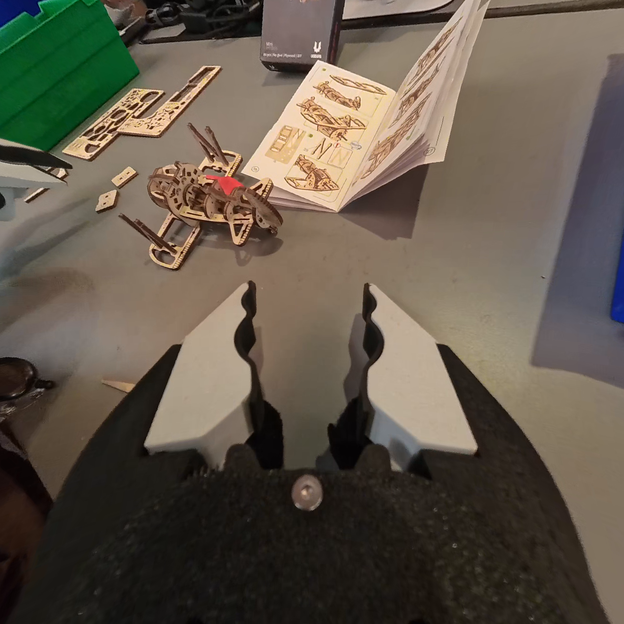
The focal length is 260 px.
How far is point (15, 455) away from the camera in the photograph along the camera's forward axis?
19.1 centimetres

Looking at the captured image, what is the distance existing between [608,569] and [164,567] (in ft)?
0.524

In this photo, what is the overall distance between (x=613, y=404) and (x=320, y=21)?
41.9 centimetres

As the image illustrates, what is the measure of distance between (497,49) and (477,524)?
398 mm

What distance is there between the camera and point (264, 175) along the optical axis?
0.223 meters

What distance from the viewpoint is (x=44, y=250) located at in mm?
303

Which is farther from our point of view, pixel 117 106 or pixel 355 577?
pixel 117 106

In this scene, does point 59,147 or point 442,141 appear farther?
point 59,147

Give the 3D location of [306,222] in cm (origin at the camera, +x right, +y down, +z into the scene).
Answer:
(-0.5, -7.6, 22.2)

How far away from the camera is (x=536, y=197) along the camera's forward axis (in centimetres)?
17.8

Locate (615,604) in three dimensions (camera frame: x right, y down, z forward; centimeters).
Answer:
(11.2, 10.7, 9.6)

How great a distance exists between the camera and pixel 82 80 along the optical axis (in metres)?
0.432

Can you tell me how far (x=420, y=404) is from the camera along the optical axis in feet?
0.232

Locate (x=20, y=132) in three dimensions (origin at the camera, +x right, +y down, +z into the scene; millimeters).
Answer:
(-442, -272, 398)

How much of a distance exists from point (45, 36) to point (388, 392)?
66.2 centimetres

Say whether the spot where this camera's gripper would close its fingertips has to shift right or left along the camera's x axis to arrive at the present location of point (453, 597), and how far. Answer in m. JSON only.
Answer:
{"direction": "right", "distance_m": 0.021}

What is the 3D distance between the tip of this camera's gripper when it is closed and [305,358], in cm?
4.8

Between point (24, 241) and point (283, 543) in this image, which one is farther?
point (24, 241)

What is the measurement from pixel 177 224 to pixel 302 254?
0.480 feet

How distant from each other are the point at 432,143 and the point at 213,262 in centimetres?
18.2

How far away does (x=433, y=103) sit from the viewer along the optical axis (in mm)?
147

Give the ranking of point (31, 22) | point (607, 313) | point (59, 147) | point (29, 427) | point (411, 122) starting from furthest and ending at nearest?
point (31, 22)
point (59, 147)
point (29, 427)
point (411, 122)
point (607, 313)

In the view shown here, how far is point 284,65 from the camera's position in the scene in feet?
1.055

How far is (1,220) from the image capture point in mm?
266

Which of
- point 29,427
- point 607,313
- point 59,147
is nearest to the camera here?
point 607,313

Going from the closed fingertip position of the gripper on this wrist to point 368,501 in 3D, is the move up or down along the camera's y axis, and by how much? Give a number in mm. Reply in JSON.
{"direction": "down", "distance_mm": 50}

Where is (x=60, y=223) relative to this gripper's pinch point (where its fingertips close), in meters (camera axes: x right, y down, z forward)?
(-0.307, -0.094, 0.169)
